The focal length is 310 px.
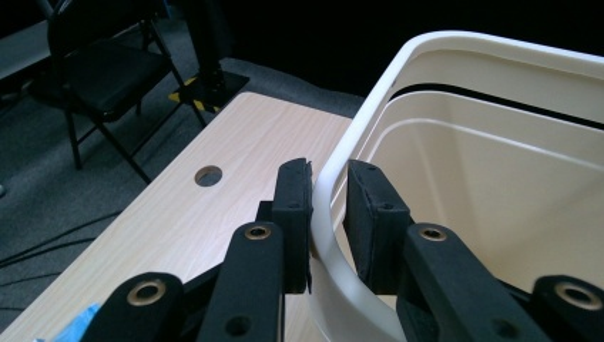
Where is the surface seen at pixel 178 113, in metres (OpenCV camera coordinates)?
(-0.657, -0.308, 1.664)

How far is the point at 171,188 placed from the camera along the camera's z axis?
0.532 meters

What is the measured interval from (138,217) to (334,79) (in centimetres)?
120.5

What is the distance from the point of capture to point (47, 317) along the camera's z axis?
39.9cm

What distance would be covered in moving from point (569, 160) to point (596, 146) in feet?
0.048

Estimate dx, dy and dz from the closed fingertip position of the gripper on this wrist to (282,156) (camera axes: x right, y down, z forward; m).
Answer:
(-0.043, -0.033, 0.464)

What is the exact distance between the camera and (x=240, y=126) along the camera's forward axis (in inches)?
24.98

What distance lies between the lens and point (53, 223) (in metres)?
1.241

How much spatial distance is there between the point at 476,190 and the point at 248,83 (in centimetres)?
160.3

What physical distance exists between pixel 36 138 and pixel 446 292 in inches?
80.98

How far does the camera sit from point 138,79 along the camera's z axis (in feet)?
3.757

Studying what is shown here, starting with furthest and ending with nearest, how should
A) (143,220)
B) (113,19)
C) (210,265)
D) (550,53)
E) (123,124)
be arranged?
1. (123,124)
2. (113,19)
3. (143,220)
4. (210,265)
5. (550,53)

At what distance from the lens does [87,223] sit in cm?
123.6

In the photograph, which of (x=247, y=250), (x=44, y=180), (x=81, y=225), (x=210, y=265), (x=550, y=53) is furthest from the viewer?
(x=44, y=180)

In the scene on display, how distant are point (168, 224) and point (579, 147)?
49.2cm

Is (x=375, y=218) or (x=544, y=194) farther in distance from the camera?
(x=544, y=194)

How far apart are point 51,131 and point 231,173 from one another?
1.583 meters

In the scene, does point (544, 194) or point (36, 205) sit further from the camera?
point (36, 205)

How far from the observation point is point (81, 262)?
0.448 metres

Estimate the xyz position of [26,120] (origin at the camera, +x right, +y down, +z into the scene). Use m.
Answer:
(-1.494, -0.272, 1.669)

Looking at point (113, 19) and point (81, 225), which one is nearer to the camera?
point (113, 19)

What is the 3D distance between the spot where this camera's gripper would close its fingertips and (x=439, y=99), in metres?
0.136

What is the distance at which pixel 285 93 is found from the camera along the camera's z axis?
1.625 metres

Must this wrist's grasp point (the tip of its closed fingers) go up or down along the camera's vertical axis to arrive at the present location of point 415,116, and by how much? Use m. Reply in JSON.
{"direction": "up", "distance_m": 0.044}

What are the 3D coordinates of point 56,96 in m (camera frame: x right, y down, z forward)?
(-0.869, -0.264, 1.089)

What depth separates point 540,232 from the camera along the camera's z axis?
22.7 cm

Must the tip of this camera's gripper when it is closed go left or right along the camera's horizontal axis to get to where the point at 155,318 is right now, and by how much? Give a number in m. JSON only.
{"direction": "left", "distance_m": 0.035}
